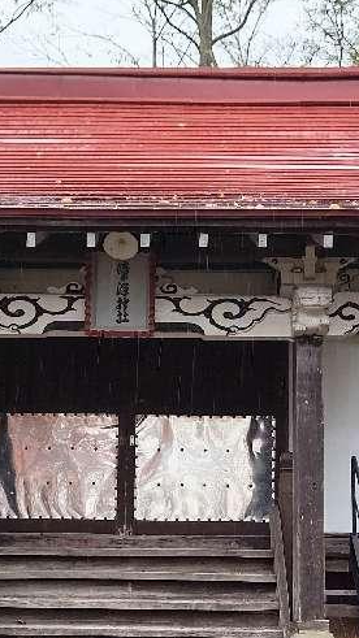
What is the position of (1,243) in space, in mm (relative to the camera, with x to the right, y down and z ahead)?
(-1428, -603, 9233)

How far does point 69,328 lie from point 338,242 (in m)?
2.25

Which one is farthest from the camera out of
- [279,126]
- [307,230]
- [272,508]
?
[279,126]

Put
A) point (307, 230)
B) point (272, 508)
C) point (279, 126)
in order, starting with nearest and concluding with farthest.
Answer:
point (307, 230), point (272, 508), point (279, 126)

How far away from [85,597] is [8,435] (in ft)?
6.48

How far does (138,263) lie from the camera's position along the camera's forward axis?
9345 millimetres

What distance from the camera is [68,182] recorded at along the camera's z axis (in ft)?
32.8

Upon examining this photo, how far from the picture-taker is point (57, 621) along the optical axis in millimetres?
9209

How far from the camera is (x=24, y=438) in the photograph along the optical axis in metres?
10.8

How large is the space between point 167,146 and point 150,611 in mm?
4781

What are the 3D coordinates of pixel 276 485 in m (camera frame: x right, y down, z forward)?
(0.90, 1.54, 10.50)

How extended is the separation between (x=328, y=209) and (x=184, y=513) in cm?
357

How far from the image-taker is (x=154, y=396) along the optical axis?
36.0ft

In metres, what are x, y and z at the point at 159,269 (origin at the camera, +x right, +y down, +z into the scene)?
(-0.17, -0.40, 9.44)

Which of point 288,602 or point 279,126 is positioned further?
point 279,126

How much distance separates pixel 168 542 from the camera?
10.4m

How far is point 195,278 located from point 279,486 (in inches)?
79.9

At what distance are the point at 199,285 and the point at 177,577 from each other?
8.07 ft

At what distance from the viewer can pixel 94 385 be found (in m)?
11.0

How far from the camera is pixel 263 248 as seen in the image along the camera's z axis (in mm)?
9084

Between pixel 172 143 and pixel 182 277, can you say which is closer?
pixel 182 277

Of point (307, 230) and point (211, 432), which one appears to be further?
point (211, 432)

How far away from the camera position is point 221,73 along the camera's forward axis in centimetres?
1331
